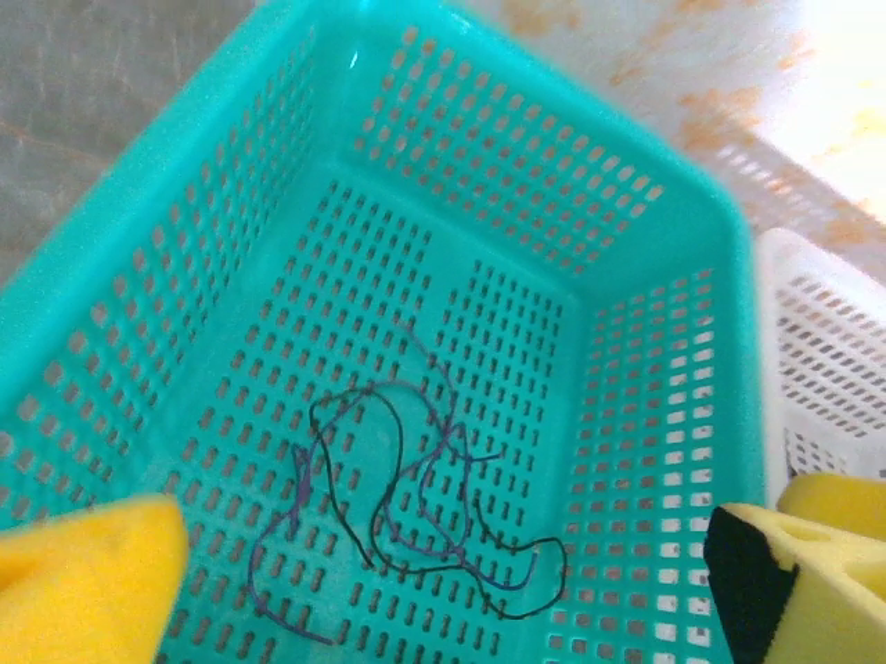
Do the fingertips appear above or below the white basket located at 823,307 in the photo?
below
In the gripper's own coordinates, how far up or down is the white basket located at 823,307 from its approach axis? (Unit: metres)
0.062 m down
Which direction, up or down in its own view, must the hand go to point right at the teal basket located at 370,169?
up
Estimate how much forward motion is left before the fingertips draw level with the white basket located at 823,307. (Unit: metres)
0.248 m
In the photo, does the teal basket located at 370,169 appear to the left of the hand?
yes
